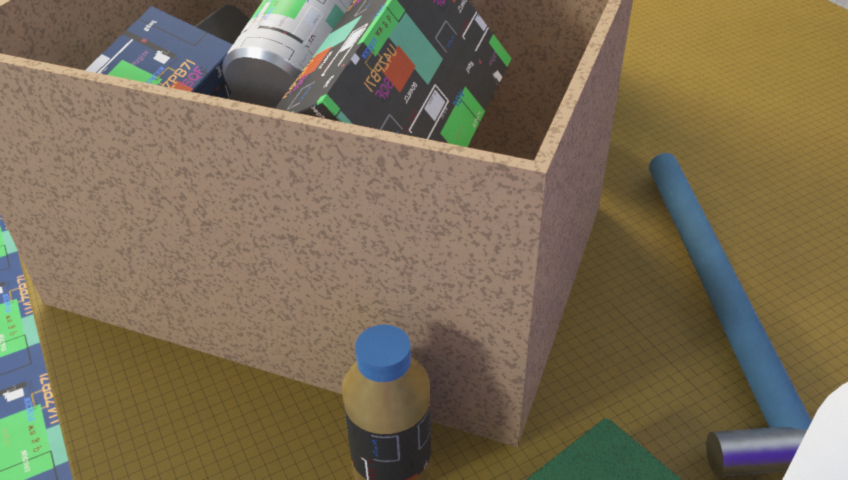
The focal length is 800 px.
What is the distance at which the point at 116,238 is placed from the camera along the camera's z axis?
1.744 feet

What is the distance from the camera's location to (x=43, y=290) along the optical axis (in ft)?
2.002

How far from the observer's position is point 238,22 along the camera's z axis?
64.1 cm

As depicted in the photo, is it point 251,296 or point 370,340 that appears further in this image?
point 251,296

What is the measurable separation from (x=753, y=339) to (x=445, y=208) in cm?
27.0

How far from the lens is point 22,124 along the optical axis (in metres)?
0.490

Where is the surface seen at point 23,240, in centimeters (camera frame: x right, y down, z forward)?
(-28.6, 0.0, 57.5)

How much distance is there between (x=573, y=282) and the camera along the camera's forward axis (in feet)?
2.066

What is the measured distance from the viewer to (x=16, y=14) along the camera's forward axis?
529 mm

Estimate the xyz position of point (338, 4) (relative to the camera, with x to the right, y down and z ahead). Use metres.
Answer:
(-0.056, -0.155, 0.528)

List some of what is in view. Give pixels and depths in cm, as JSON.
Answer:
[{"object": "hammer", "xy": [742, 339], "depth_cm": 55.5}]

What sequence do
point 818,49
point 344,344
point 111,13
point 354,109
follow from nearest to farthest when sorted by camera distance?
point 354,109 < point 344,344 < point 111,13 < point 818,49

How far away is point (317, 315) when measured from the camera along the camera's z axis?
1.659 ft

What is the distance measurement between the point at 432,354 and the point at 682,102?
0.472 m

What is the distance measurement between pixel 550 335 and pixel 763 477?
0.519 ft

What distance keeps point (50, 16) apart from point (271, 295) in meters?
0.253

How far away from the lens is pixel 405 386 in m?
0.440

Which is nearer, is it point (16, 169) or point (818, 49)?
point (16, 169)
